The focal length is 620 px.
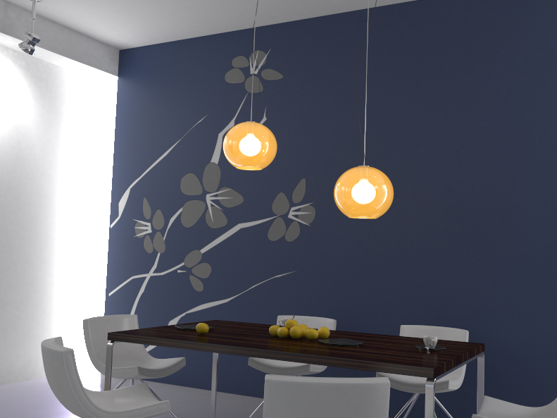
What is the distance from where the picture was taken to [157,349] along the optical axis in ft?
20.8

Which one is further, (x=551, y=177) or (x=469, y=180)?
(x=469, y=180)

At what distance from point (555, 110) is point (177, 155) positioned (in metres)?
3.61

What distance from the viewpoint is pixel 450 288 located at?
16.1 feet

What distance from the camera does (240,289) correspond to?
233 inches

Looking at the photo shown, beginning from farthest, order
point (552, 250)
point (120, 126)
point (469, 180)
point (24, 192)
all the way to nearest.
point (120, 126)
point (24, 192)
point (469, 180)
point (552, 250)

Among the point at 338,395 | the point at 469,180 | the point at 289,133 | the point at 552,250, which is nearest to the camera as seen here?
the point at 338,395

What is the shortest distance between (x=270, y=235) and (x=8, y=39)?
9.88ft

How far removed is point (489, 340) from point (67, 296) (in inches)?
170

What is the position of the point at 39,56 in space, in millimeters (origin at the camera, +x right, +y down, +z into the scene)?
(-2369, -1519, 6333)

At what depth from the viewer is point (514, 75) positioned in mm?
4811

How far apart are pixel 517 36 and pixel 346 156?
169 cm

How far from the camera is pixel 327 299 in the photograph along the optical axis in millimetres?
5449

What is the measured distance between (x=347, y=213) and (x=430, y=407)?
1.24 meters

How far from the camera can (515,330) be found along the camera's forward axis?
4642mm

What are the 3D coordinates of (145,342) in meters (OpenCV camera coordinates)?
(-0.78, 0.79, 3.73)

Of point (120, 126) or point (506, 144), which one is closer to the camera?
point (506, 144)

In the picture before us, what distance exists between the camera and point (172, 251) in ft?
20.8

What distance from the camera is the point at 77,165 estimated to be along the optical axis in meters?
6.84

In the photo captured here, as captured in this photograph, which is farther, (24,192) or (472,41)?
(24,192)

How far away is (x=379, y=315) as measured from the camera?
17.0 ft

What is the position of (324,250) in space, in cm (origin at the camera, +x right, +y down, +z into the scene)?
(41, 37, 550)

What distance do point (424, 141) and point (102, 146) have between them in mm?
3775
